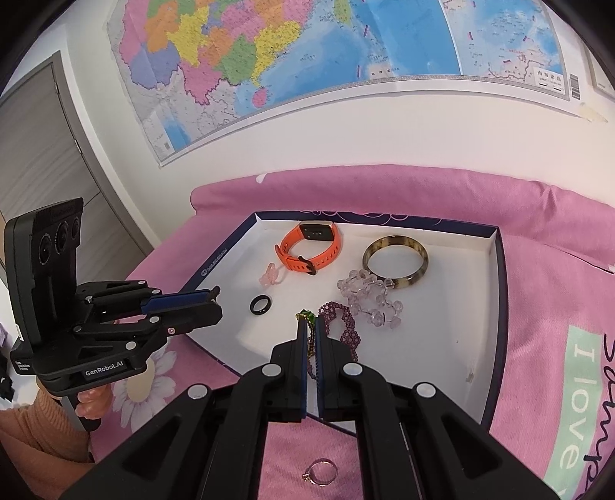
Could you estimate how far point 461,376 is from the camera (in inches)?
4.74

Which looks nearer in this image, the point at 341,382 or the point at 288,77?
the point at 341,382

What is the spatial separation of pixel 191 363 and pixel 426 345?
0.698ft

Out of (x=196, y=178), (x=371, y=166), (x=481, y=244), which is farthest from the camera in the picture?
(x=196, y=178)

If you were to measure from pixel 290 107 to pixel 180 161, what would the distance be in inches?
15.94

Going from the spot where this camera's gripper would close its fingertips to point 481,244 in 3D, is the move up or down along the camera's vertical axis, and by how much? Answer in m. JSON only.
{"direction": "up", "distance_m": 0.057}

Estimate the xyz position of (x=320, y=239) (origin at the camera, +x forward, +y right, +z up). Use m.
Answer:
(0.266, 0.013, 0.030)

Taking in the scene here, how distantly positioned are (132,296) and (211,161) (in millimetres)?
411

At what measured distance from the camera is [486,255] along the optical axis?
175mm

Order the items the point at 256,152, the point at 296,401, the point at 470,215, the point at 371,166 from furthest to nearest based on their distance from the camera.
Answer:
1. the point at 256,152
2. the point at 371,166
3. the point at 470,215
4. the point at 296,401

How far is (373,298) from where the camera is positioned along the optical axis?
0.600ft

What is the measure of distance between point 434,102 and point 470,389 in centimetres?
27.0

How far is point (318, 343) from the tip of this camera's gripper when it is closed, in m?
0.032

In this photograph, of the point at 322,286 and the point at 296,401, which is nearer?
the point at 296,401

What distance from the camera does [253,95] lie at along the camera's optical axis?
28.7cm

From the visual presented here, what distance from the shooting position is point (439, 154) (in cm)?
22.4

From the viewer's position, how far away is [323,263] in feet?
0.758

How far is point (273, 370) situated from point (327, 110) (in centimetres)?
30.5

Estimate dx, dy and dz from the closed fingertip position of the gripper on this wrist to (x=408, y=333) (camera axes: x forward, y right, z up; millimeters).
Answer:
(29, 72, -13)

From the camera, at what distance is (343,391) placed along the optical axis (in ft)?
0.236

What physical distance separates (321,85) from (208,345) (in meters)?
0.329

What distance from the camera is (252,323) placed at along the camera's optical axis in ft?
0.705

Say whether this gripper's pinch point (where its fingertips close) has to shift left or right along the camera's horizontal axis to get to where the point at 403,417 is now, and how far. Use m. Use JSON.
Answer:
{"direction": "right", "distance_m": 0.031}

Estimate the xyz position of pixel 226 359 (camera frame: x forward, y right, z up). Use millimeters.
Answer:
(193, -75, -84)

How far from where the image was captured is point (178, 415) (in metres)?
0.053

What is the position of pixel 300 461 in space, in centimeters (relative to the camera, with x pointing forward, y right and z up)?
(11.5, -0.6, -12.8)

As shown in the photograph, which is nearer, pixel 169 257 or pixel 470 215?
pixel 470 215
